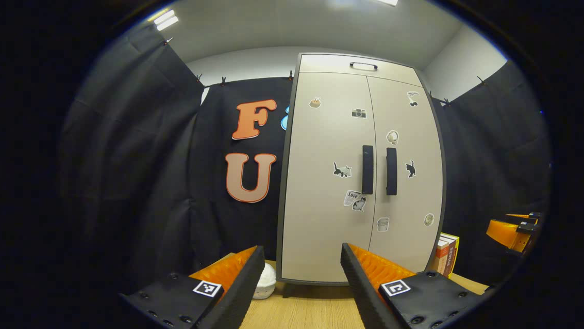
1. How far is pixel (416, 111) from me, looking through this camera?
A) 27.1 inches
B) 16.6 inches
B
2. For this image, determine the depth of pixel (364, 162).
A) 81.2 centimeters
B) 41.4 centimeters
B
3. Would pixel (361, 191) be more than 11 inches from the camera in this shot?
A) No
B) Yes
B
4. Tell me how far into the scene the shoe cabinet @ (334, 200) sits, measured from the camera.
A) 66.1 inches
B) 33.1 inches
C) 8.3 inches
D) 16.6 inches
D
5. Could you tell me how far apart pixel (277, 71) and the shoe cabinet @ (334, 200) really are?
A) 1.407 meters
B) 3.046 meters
A
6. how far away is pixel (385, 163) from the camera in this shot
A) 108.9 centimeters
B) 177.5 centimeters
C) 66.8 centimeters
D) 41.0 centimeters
D
